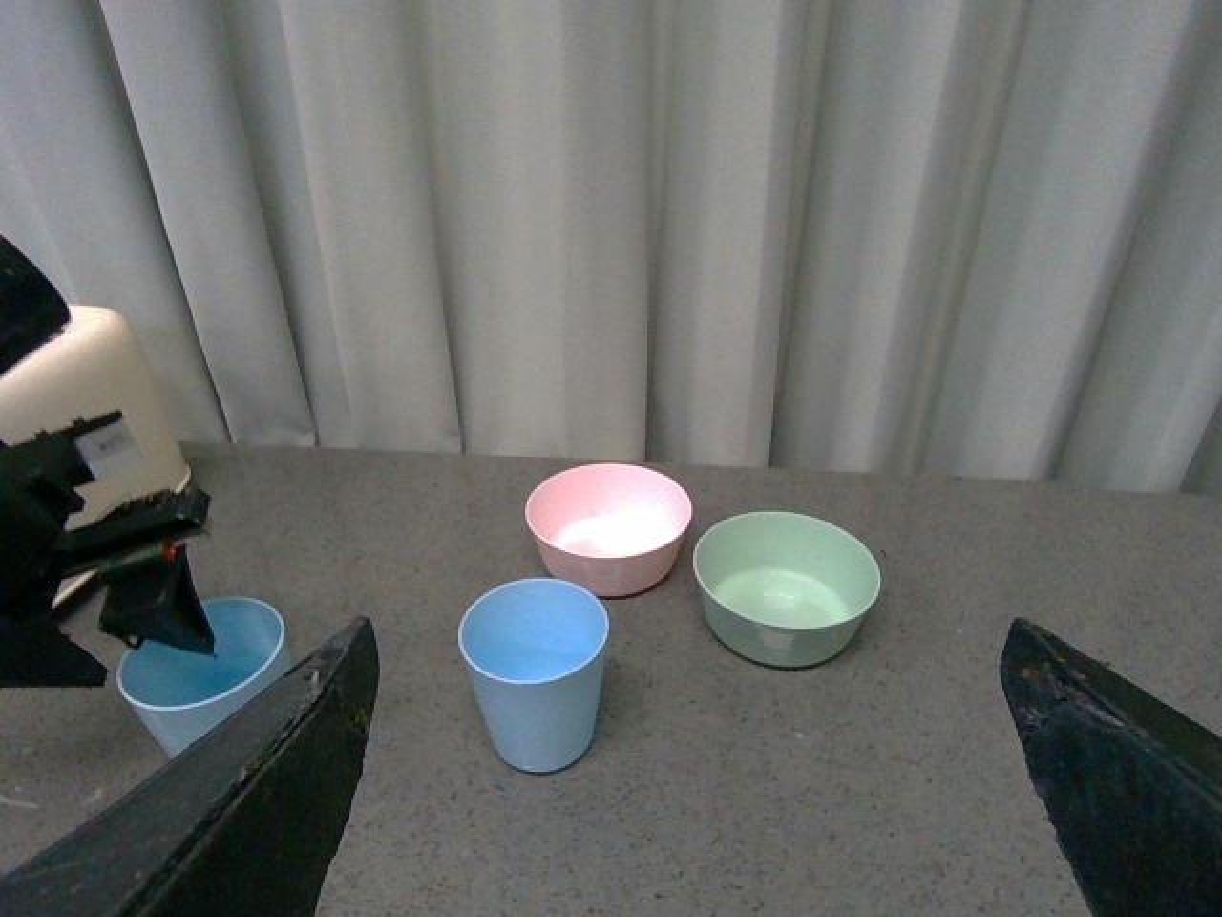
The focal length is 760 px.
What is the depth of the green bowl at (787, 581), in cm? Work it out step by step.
Real size: about 11.5 cm
Edges: (701, 590), (879, 590)
Size in the image = 879 - 701 = 178 px
Distance = focal length * real size / size in the image = 760 * 11.5 / 178 = 49.1 cm
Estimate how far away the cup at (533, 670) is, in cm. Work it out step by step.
Real size: about 10.1 cm
Edges: (533, 579), (533, 772)
Size in the image = 772 - 579 = 193 px
Distance = focal length * real size / size in the image = 760 * 10.1 / 193 = 39.8 cm
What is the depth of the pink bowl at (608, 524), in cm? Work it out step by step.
Real size: about 11.2 cm
Edges: (531, 531), (684, 531)
Size in the image = 684 - 531 = 153 px
Distance = focal length * real size / size in the image = 760 * 11.2 / 153 = 55.6 cm
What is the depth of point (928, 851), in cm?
36.8
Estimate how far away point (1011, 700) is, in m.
0.098
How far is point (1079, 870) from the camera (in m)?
0.086
